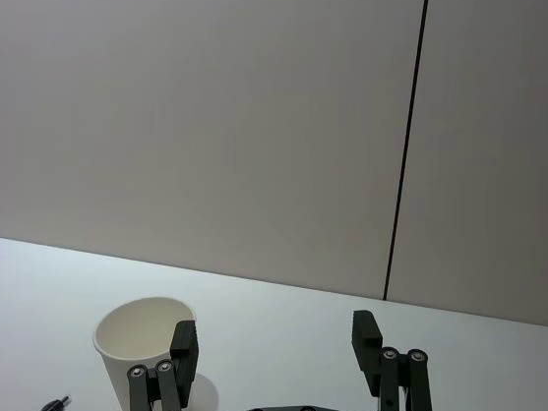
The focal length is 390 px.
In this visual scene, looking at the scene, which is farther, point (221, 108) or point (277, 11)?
point (221, 108)

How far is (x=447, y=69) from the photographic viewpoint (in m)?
0.437

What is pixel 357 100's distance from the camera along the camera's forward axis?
47.8cm

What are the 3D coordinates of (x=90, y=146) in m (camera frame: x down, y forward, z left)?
(-0.095, 0.621, 0.298)

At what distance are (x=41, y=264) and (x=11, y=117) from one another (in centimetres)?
25.2

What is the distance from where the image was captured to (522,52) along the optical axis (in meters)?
0.410

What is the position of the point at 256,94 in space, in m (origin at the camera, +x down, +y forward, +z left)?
(-0.145, 0.512, 0.023)

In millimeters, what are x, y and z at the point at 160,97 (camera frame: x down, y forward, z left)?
(-154, 552, 162)

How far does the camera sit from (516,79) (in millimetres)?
421

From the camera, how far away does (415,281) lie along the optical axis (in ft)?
1.806

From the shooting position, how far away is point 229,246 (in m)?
0.621

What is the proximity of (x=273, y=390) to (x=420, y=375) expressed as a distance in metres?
0.344

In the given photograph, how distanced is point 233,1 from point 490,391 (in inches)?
21.57

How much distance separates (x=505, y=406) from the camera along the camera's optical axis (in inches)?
16.54

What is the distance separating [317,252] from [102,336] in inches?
12.78

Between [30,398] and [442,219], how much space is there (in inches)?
21.26

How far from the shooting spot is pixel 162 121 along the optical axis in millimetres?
566

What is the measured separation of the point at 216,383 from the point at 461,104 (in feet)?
1.408

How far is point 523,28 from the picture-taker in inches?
15.82

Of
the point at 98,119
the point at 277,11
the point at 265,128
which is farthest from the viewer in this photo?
the point at 98,119

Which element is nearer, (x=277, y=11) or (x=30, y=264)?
(x=277, y=11)

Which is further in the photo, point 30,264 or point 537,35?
point 30,264

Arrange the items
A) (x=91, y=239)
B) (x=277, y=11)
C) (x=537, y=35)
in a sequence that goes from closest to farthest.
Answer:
(x=537, y=35) < (x=277, y=11) < (x=91, y=239)
